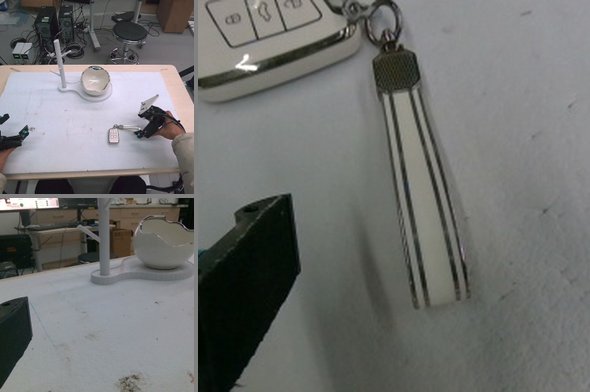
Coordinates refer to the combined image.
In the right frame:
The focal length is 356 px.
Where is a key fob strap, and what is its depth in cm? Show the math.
Pixel: (420, 185)
Endpoints: (393, 171), (441, 163)
Size in the image = √((441 - 393)² + (171 - 163)²) = 49 px
True size ≈ 1.7 cm
Depth = focal length × true size / size in the image = 356 × 1.7 / 49 = 12.4 cm
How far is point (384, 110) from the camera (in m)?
0.126
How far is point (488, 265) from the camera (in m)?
0.120
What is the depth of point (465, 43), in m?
0.138
